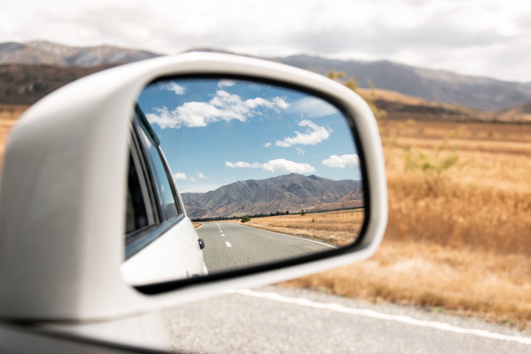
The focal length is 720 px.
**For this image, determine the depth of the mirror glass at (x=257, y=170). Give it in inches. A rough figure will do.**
approximately 20in

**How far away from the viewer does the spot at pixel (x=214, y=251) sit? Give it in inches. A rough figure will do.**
approximately 20in

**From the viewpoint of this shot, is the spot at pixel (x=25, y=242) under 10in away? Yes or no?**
no

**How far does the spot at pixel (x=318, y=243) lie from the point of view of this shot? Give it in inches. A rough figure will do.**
approximately 23in

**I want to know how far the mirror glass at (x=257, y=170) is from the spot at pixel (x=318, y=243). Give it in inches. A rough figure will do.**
approximately 4in

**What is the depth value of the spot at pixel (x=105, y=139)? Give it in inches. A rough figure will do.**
approximately 15in

